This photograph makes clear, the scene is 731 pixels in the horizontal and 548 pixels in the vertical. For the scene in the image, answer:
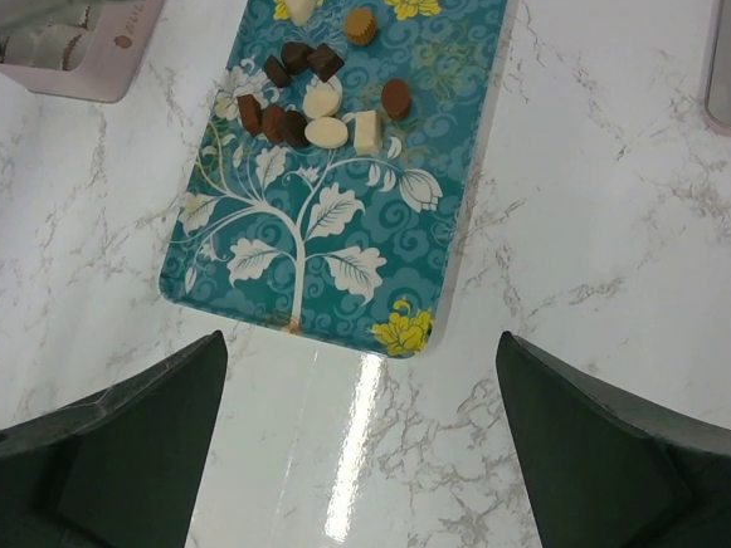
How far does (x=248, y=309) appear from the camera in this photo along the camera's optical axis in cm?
43.5

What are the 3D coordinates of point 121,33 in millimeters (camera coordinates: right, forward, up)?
(-270, 539, 266)

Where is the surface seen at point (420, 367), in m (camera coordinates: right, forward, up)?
(0.042, 0.377, -0.072)

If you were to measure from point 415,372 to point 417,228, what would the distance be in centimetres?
11.5

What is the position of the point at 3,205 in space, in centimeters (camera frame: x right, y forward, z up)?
(-43.9, 58.9, 8.3)

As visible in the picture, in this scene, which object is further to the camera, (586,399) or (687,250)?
(687,250)

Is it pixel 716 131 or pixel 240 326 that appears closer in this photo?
pixel 716 131

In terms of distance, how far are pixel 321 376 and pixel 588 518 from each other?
12.78 inches

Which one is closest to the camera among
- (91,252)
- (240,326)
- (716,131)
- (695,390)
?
(695,390)

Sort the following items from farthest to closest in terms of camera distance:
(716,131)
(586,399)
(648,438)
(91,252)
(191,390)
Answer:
(91,252) > (716,131) > (191,390) > (586,399) > (648,438)

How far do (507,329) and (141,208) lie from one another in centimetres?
38.8

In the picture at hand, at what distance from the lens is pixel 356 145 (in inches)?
16.59

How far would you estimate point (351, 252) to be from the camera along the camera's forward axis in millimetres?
415

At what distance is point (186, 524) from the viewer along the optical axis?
118 millimetres

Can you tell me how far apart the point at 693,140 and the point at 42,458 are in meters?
0.416

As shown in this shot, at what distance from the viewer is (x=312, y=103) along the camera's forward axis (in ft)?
1.451

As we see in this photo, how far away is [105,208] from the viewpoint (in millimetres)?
531

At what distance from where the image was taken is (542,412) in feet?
0.367

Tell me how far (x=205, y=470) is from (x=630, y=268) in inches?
14.76

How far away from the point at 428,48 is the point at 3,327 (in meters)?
0.539

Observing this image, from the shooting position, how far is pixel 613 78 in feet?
1.243

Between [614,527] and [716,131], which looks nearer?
[614,527]

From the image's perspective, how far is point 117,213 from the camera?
523 millimetres
